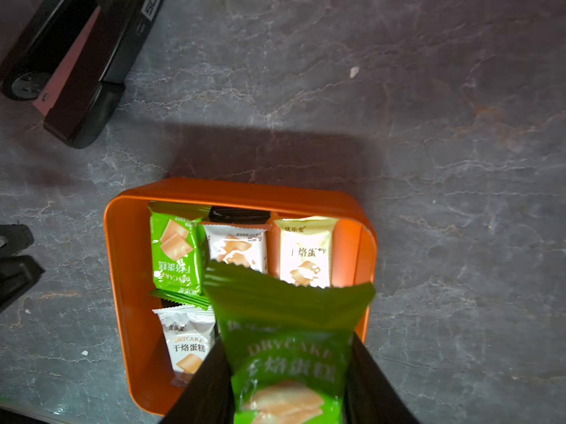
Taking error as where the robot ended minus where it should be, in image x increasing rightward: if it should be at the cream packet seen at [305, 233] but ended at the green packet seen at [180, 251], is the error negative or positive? negative
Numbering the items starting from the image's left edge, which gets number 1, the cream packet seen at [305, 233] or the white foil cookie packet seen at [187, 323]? the white foil cookie packet
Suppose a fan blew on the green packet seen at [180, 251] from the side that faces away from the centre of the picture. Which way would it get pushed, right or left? right
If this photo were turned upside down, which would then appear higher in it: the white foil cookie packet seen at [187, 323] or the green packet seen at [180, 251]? the white foil cookie packet
